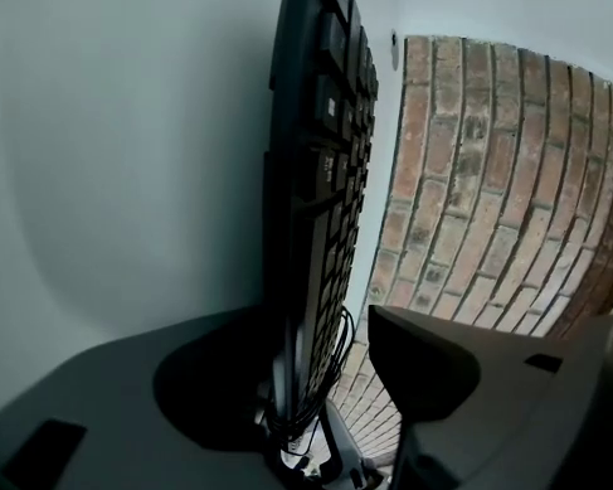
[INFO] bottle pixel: can't see any bottle
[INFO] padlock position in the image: not in the image
[INFO] the brick wall at pixel (499,175) distance to camera: 28.9 centimetres
